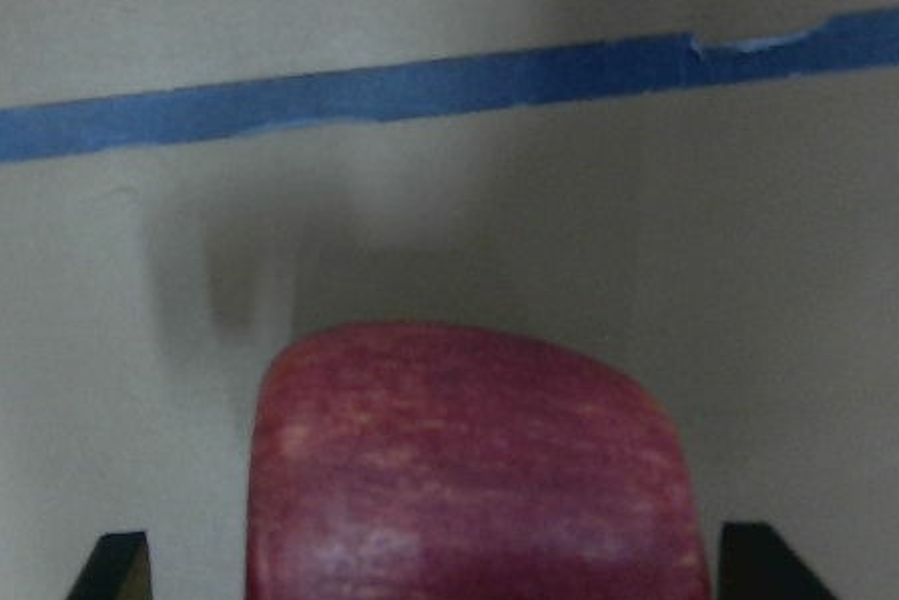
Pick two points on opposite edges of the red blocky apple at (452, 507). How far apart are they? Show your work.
Actual size ~ 6.2 cm
Endpoints: (249, 507), (693, 507)
Apparent size = 693 - 249 = 444 px
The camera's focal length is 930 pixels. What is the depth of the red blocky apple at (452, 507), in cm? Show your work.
Depth = focal length * actual size / apparent size = 930 * 6.2 / 444 = 13.0 cm
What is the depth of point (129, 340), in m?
0.18
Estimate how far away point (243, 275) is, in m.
0.18
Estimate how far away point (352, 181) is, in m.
0.17
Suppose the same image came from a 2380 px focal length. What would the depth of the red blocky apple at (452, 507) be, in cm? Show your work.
Depth = focal length * actual size / apparent size = 2380 * 6.2 / 444 = 33.2 cm
